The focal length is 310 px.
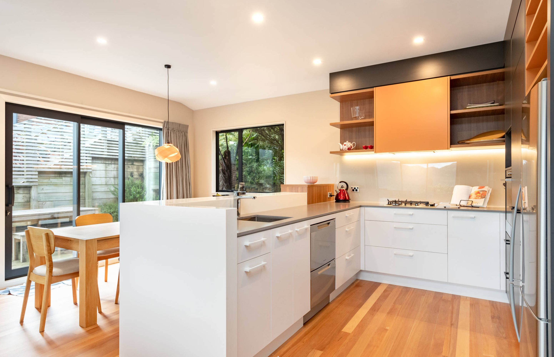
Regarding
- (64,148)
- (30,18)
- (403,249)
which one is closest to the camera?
(30,18)

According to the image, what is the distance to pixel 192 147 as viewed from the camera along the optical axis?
5.93m

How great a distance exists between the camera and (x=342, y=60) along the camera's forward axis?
3600 mm

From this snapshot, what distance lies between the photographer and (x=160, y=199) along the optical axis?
5387 mm

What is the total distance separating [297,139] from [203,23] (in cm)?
237

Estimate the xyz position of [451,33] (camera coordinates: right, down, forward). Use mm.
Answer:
(1661, -1383, 2938)

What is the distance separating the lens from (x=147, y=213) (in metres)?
1.90

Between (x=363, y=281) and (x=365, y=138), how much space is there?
1849mm

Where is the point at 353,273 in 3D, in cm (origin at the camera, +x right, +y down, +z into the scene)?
(84, 103, 337)

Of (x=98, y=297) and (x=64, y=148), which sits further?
(x=64, y=148)

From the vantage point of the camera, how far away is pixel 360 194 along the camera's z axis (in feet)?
14.0

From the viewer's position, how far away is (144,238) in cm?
190

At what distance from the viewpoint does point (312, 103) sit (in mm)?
4652

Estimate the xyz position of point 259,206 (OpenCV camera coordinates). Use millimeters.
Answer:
(-156, 257, 2838)

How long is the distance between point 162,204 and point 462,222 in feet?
9.22

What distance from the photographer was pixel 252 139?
534 centimetres

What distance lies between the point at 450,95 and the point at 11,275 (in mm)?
5451

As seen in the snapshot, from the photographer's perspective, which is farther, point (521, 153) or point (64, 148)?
point (64, 148)

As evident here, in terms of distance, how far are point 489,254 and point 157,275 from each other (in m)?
2.95

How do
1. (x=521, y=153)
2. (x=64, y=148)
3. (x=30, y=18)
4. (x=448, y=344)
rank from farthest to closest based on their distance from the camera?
(x=64, y=148)
(x=30, y=18)
(x=448, y=344)
(x=521, y=153)

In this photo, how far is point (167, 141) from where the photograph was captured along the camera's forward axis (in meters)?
5.27

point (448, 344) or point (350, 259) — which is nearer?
point (448, 344)

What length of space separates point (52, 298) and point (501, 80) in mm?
5222
